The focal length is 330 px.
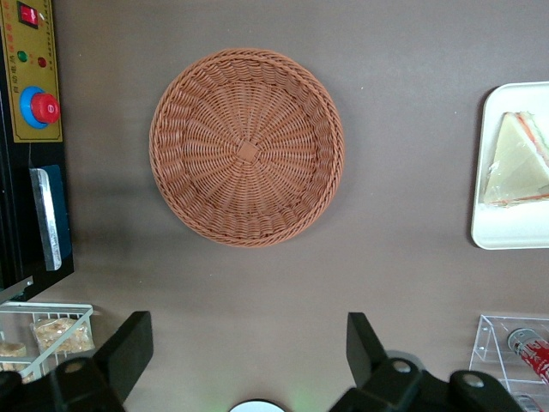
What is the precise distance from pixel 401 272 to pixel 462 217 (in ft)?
0.456

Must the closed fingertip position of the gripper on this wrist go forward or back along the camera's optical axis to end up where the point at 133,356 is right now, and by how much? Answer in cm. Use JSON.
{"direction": "back", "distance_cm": 3.4}

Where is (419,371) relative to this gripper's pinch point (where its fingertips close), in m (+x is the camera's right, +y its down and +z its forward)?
(0.057, -0.002, -0.060)

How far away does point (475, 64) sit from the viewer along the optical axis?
498mm

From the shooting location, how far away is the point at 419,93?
1.679 feet

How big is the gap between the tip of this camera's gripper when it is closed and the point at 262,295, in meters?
0.464

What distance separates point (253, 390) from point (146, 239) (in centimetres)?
37.4

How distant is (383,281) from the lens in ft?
1.954

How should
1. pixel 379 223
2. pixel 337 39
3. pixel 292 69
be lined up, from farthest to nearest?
1. pixel 379 223
2. pixel 337 39
3. pixel 292 69

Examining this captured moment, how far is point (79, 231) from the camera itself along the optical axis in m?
0.600

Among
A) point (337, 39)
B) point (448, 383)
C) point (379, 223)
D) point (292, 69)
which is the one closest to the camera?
point (448, 383)

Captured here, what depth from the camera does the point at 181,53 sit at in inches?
20.23

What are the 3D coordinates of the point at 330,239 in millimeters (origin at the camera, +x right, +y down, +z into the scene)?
(94, 49, 580)

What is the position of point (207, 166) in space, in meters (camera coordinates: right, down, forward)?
(-0.114, -0.071, 0.544)

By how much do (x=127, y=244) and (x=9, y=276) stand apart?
0.178m

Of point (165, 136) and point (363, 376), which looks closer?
point (363, 376)

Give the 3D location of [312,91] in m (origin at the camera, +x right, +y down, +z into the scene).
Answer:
(0.050, -0.166, 0.462)

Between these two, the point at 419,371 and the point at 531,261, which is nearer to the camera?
the point at 419,371

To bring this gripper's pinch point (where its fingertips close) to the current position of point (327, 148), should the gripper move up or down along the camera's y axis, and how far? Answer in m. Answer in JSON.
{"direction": "up", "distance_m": 0.147}

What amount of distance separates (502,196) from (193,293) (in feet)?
1.782

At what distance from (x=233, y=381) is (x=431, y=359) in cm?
39.0

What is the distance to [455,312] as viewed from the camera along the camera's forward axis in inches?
23.77

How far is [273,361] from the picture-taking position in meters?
0.652

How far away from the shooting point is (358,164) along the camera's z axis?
0.544 metres

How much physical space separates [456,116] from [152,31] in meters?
0.490

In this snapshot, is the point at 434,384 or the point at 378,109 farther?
the point at 378,109

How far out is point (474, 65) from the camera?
1.635ft
